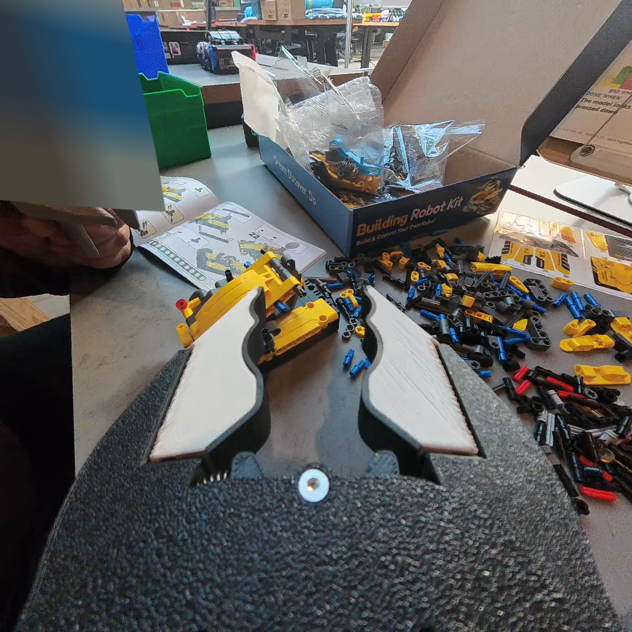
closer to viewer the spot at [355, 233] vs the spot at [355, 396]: the spot at [355, 396]
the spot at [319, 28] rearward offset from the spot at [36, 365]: 2246 millimetres
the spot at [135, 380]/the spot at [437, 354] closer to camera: the spot at [437, 354]
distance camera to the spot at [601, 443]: 160 millimetres
